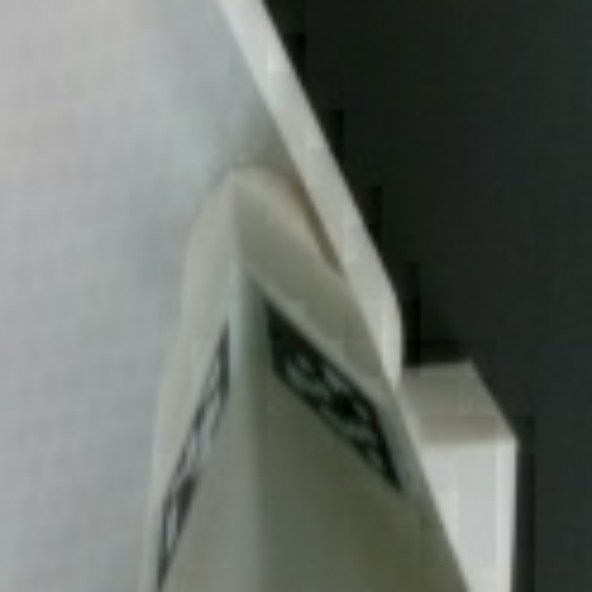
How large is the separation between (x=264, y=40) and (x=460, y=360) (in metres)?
0.08

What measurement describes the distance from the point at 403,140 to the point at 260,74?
1.87 inches

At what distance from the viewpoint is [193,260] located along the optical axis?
16.9 centimetres

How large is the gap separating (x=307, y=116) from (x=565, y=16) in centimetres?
7.1

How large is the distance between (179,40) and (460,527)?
0.288ft

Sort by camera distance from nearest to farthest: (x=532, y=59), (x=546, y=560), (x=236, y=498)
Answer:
(x=236, y=498), (x=532, y=59), (x=546, y=560)

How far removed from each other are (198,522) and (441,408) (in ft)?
0.33

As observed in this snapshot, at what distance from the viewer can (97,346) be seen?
0.596 feet

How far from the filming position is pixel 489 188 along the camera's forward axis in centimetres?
18.8

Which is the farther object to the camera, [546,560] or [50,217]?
[546,560]

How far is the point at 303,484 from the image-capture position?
0.250 ft

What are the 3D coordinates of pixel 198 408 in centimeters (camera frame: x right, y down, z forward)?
(-1.3, 0.9, 10.2)

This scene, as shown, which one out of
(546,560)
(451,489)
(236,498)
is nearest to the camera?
(236,498)

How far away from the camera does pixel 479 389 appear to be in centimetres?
18.0

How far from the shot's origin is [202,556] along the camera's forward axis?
77mm

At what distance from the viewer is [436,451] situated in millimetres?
163

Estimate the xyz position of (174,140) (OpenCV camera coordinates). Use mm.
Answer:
(-29, -21, 176)

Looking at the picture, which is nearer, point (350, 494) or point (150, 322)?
point (350, 494)

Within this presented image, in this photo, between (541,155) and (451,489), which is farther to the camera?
(541,155)

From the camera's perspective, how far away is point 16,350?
18.0 centimetres

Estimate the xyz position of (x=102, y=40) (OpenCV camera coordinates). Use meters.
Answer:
(-0.044, -0.033, 0.171)

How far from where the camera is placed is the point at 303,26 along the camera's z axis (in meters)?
0.18

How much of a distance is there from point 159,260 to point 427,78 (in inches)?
2.68
